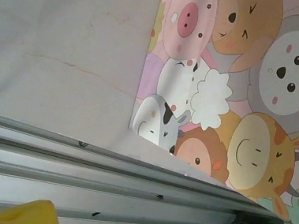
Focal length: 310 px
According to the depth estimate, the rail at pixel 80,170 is 0.28 m from the camera.
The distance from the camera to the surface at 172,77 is 0.26 m.
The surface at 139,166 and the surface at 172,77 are 0.12 m apart.
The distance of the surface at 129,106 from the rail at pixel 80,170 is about 0.07 m.
